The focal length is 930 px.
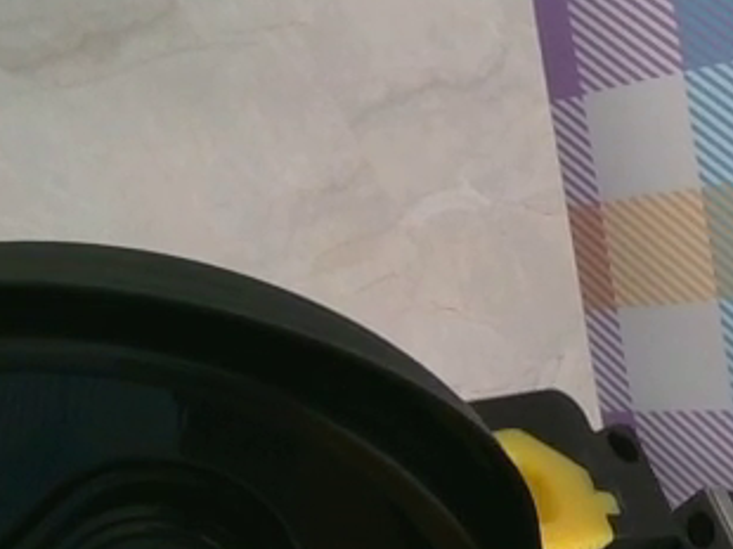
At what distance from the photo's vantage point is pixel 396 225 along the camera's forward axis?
54.1 cm

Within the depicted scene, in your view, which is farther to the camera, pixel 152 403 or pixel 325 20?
pixel 325 20

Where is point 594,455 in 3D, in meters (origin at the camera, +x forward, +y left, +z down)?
(0.138, -0.035, 0.028)

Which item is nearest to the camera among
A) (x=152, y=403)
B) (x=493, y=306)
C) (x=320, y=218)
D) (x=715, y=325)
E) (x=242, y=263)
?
(x=152, y=403)

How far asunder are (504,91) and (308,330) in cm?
58.3

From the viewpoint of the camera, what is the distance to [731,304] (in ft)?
2.24

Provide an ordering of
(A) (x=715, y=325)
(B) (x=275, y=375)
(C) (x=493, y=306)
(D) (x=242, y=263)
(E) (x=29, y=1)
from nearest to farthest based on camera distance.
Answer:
(B) (x=275, y=375)
(E) (x=29, y=1)
(D) (x=242, y=263)
(C) (x=493, y=306)
(A) (x=715, y=325)

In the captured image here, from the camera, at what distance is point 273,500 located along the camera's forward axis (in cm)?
9.8

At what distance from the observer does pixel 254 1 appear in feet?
1.57

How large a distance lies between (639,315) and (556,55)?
8.81 inches

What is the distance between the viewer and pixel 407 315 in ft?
1.77

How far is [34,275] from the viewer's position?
73mm

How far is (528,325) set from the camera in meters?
0.63

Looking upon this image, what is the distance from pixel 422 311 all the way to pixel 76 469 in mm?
456

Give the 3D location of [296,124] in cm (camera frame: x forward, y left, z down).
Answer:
(49.2, 3.5, -7.8)

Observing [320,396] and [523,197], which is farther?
[523,197]

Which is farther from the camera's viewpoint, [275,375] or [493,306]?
[493,306]

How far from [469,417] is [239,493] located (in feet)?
0.10

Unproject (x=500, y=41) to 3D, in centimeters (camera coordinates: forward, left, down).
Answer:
(63.3, -9.2, -16.0)

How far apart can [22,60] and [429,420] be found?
356 millimetres

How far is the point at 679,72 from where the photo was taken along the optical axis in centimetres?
68.0

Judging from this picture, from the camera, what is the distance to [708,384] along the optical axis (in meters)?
0.71

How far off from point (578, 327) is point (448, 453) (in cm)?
61.8
